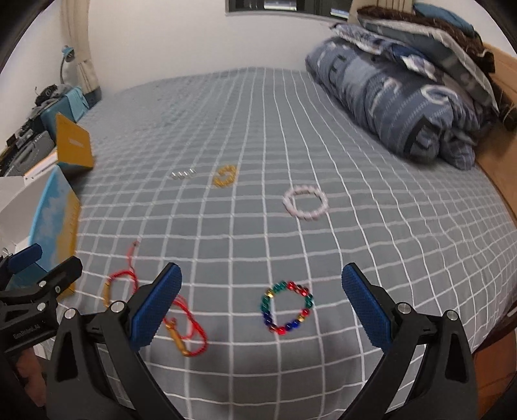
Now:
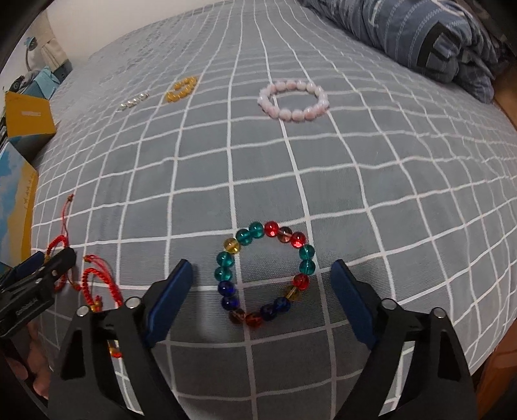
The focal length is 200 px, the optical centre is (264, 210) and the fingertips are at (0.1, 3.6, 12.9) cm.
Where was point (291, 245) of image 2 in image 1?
[301, 294]
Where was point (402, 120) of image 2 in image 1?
[377, 215]
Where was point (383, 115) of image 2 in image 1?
[364, 213]
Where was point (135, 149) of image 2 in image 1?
[196, 221]
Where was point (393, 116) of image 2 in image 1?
[370, 213]
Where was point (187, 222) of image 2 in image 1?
[242, 278]
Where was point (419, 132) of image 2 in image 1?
[388, 222]
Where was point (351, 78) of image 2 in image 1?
[346, 180]
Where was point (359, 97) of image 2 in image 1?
[349, 200]
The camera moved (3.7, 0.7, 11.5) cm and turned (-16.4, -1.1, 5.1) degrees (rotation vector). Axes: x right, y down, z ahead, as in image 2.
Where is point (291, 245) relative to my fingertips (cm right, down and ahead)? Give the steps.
Same point in image 1: (301, 294)
Lens distortion: too large to triangulate
Depth: about 12.4 cm
Right of the camera = (x - centre x) * depth / focal length = (291 - 264) * 12.4 / 200 = 1.7 cm
Down from the camera = (y - centre y) * depth / focal length = (245 - 210) * 12.4 / 200 = 2.2 cm
Offset = (right, down, depth) - fingertips = (1.7, 2.2, 12.4) - (0.1, 3.6, 12.9) = (1.6, -1.4, -0.5) cm
Would closing now pinch that exact spot? maybe
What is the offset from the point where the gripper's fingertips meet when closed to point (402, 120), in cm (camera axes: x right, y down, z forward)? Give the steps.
Same point in image 1: (377, 215)
Lens distortion: too large to triangulate
Depth: about 16.5 cm
Right of the camera: about 15.3 cm
Down from the camera: about -10.0 cm
Offset = (right, down, depth) - fingertips = (15.3, -10.0, 16.5) - (0.1, 3.6, 12.9) = (15.2, -13.6, 3.6) cm
Would closing now pinch that exact spot? no
